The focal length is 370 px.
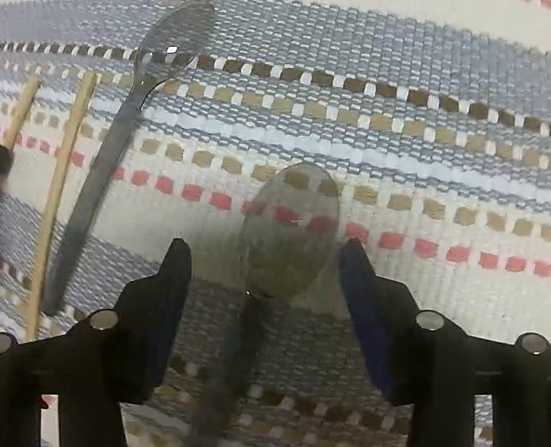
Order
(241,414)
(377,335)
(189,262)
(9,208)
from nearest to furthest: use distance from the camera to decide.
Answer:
(377,335)
(189,262)
(241,414)
(9,208)

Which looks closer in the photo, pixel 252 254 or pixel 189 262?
pixel 189 262

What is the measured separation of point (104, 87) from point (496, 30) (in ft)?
0.614

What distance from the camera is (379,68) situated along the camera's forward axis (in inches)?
5.29

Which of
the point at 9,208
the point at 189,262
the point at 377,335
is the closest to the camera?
the point at 377,335

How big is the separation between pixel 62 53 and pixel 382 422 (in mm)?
238

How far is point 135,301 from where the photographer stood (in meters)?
0.086

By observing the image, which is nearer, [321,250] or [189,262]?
[189,262]

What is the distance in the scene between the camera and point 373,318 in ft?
0.287

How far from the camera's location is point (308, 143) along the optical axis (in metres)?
0.137

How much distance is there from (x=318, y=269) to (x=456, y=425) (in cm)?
8.4

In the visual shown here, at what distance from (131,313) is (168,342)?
0.039 ft

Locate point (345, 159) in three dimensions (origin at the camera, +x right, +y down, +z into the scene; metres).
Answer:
(0.026, -0.023, 0.134)

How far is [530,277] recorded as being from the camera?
0.384ft

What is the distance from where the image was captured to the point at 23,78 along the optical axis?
0.171m

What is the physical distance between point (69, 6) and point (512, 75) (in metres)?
0.245

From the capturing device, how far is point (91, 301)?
14.8 cm

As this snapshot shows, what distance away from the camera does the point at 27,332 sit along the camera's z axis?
0.152 m

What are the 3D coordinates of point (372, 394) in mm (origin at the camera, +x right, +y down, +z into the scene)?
(36, 65, 125)

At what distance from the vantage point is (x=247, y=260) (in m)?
0.137

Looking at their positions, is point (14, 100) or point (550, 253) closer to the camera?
point (550, 253)

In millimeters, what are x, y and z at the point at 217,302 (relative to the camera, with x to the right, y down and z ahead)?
(-22, 31, 138)

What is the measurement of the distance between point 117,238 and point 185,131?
0.180ft
